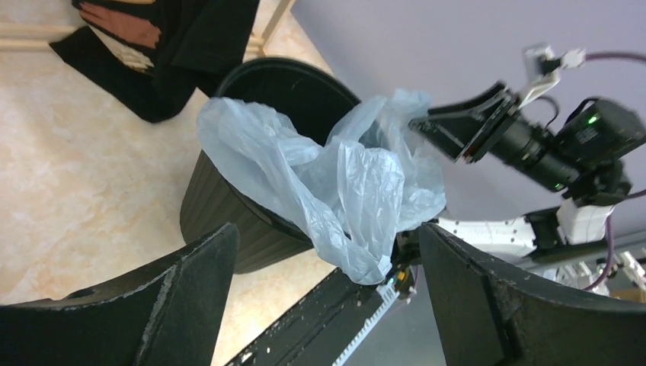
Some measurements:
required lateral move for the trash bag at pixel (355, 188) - Right.
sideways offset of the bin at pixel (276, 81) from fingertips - 6.7 centimetres to the left.
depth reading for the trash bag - 26.2 centimetres.
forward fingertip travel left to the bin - 29.2 centimetres.
